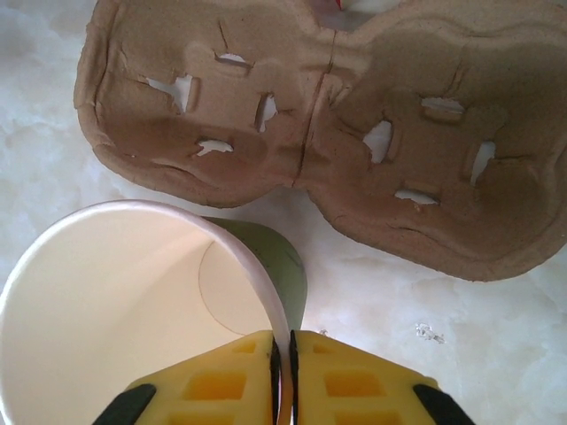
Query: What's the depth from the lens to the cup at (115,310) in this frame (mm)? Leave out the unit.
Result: 134
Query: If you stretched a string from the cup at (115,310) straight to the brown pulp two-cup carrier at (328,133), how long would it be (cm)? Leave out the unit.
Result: 11.3
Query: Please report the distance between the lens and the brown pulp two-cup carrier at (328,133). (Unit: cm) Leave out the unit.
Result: 15.4
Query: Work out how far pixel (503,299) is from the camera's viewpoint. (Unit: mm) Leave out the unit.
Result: 172
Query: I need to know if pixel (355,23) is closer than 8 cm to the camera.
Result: Nope.
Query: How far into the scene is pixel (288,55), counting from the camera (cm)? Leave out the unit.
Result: 16.5
